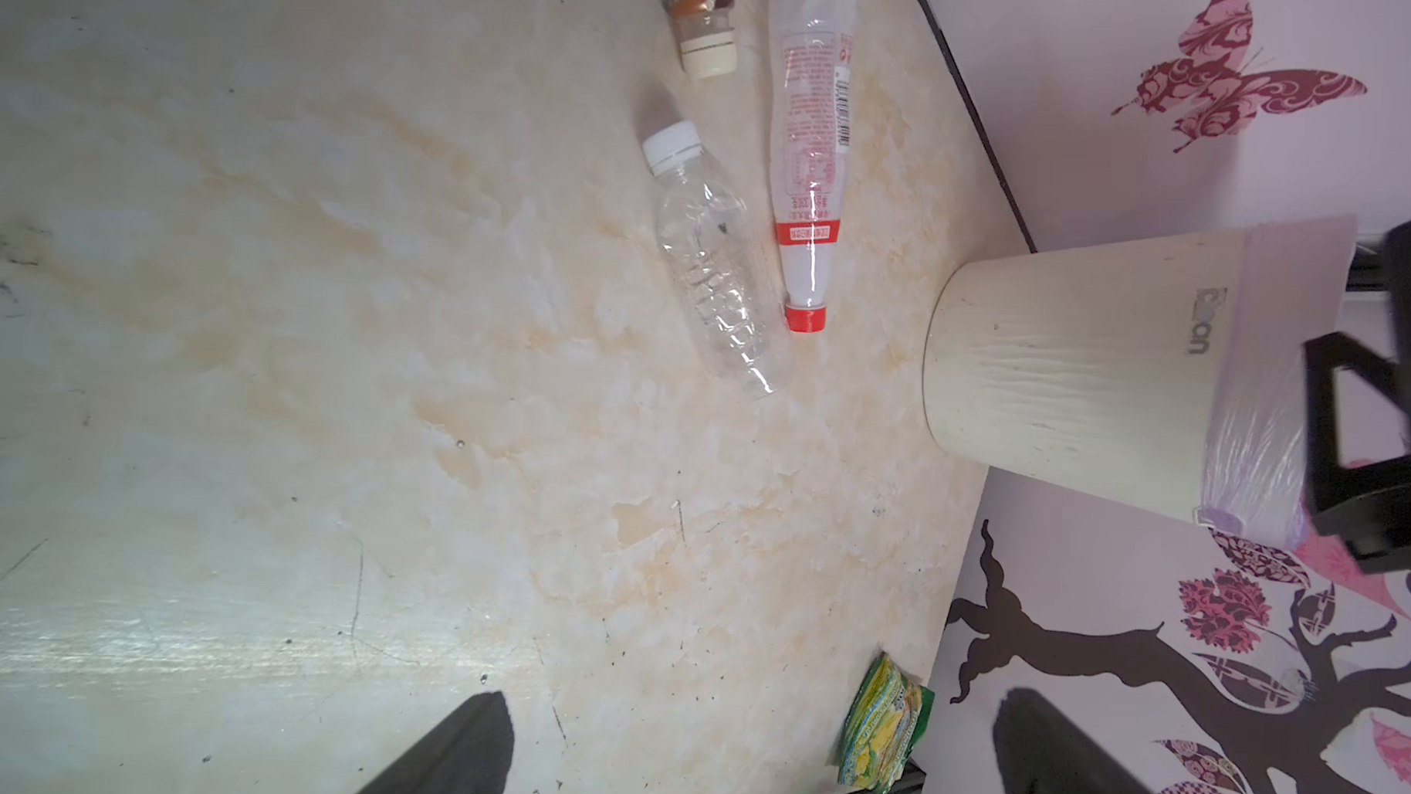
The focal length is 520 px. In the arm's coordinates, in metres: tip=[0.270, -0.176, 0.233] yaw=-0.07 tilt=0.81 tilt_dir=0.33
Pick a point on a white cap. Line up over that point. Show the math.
White cap: at (671, 147)
Spot straight below the gripper: (423, 478)
Error right in the image ~ 0.129 m
Error up in the image ~ 0.159 m
Image right, in the arm's axes = (cos(yaw), sin(yaw)) = (cos(-0.07), sin(-0.07)) = (0.998, -0.070)
Image up, in the arm's axes = (-sin(yaw), cos(yaw)) = (0.070, 0.998)
Move = error right * image right + error up * image up = 0.129 * (0.998, -0.070) + 0.159 * (0.070, 0.998) = (0.140, 0.150) m
Goal = tip + move = (0.270, -0.176) + (0.140, 0.150) = (0.410, -0.026) m
Distance to move = sqrt(0.140**2 + 0.150**2) = 0.205 m
Already lined up (within 0.02 m)? 0.205 >= 0.02, so no
